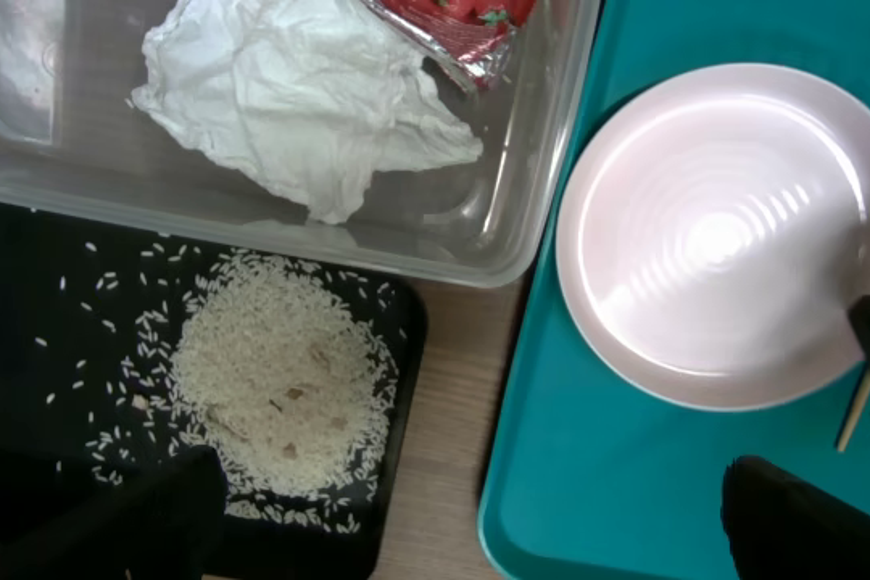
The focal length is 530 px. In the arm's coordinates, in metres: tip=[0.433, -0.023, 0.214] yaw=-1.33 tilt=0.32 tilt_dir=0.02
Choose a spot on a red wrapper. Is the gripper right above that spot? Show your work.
Red wrapper: pixel (463, 29)
Where the gripper would land: (448, 297)
Error right in the picture ~ 0.006 m
Error up in the picture ~ 0.139 m
Picture right, in the arm's axes = (cos(yaw), sin(yaw)) = (cos(-1.33), sin(-1.33)) = (0.238, -0.971)
Picture up, in the arm's axes = (-sin(yaw), cos(yaw)) = (0.971, 0.238)
Move = error right * picture right + error up * picture up = 0.006 * (0.238, -0.971) + 0.139 * (0.971, 0.238) = (0.136, 0.027) m
Goal = tip + move = (0.433, -0.023) + (0.136, 0.027) = (0.569, 0.004) m
Distance to move = sqrt(0.136**2 + 0.027**2) = 0.139 m
Lined up (within 0.02 m)? 0.139 >= 0.02, so no
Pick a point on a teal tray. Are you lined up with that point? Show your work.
Teal tray: pixel (598, 509)
Where the gripper would land: (448, 297)
Error right in the picture ~ 0.097 m
Error up in the picture ~ -0.140 m
Picture right, in the arm's axes = (cos(yaw), sin(yaw)) = (cos(-1.33), sin(-1.33)) = (0.238, -0.971)
Picture up, in the arm's axes = (-sin(yaw), cos(yaw)) = (0.971, 0.238)
Move = error right * picture right + error up * picture up = 0.097 * (0.238, -0.971) + (-0.140) * (0.971, 0.238) = (-0.113, -0.128) m
Goal = tip + move = (0.433, -0.023) + (-0.113, -0.128) = (0.320, -0.151) m
Distance to move = sqrt((-0.113)**2 + (-0.128)**2) = 0.171 m
Lined up (within 0.02 m)? 0.171 >= 0.02, so no
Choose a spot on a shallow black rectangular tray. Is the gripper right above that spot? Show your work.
Shallow black rectangular tray: pixel (21, 434)
Where the gripper would land: (448, 297)
Error right in the picture ~ -0.254 m
Error up in the picture ~ -0.083 m
Picture right, in the arm's axes = (cos(yaw), sin(yaw)) = (cos(-1.33), sin(-1.33)) = (0.238, -0.971)
Picture up, in the arm's axes = (-sin(yaw), cos(yaw)) = (0.971, 0.238)
Move = error right * picture right + error up * picture up = -0.254 * (0.238, -0.971) + (-0.083) * (0.971, 0.238) = (-0.141, 0.227) m
Goal = tip + move = (0.433, -0.023) + (-0.141, 0.227) = (0.292, 0.204) m
Distance to move = sqrt((-0.141)**2 + 0.227**2) = 0.267 m
Lined up (within 0.02 m)? 0.267 >= 0.02, so no
